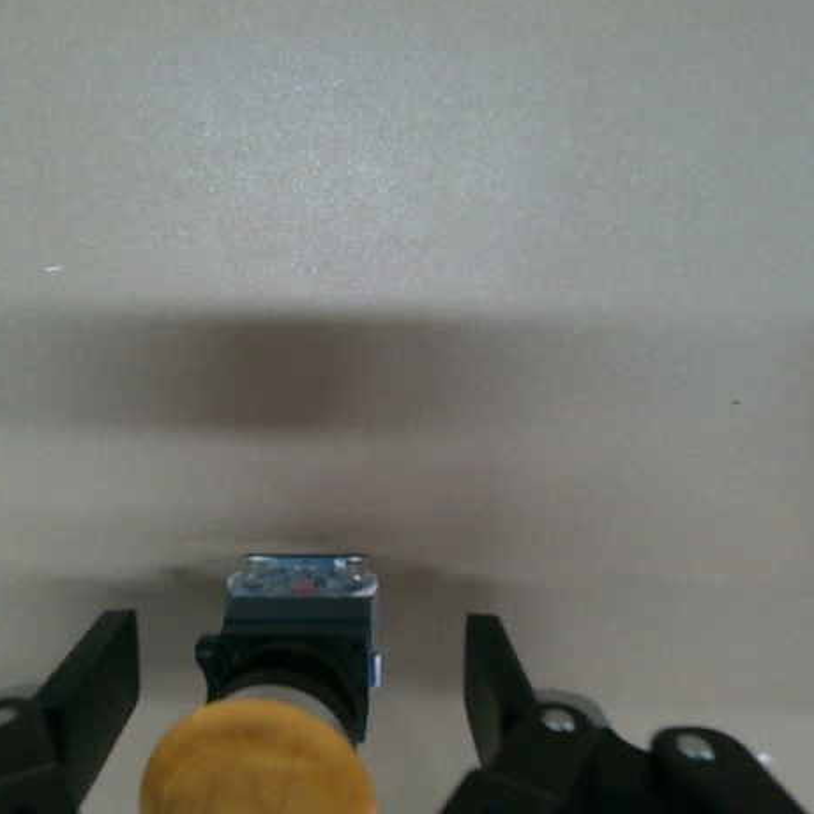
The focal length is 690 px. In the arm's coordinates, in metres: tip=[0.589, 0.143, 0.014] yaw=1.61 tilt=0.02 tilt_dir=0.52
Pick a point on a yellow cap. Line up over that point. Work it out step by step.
Yellow cap: at (244, 756)
Spot straight below the gripper: (310, 603)
Gap right in the image ~ -0.007 m
Gap up in the image ~ 0.012 m (measured parallel to the ground, though from here the point appears below the landing spot)
Image right, in the arm's axes = (cos(yaw), sin(yaw)) = (cos(1.61), sin(1.61)) = (-0.039, 0.999)
Image up, in the arm's axes = (-sin(yaw), cos(yaw)) = (-0.999, -0.039)
Move = gap right * image right + gap up * image up = -0.007 * (-0.039, 0.999) + 0.012 * (-0.999, -0.039) = (-0.012, -0.007) m
Goal = tip + move = (0.589, 0.143) + (-0.012, -0.007) = (0.577, 0.136) m
Length of the move = sqrt((-0.012)**2 + (-0.007)**2) = 0.014 m
Lined up before the move (within 0.02 m)? 0.014 < 0.02, so yes
